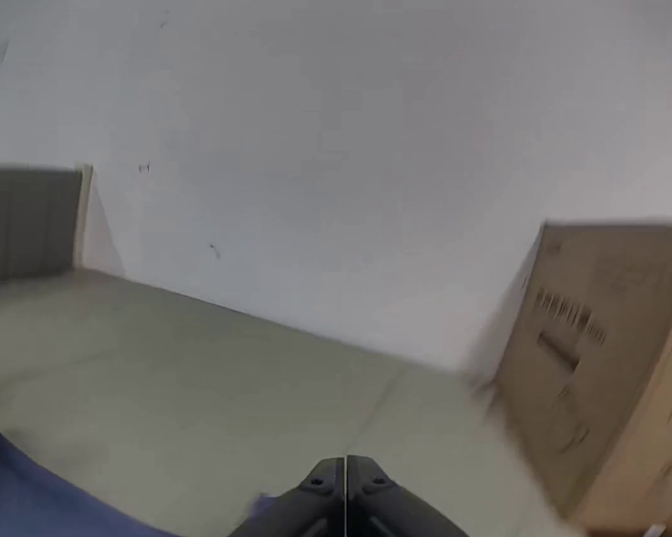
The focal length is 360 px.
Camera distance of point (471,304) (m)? 0.977 m.
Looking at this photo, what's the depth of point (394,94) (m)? 0.945 m.
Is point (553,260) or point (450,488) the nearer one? Point (450,488).
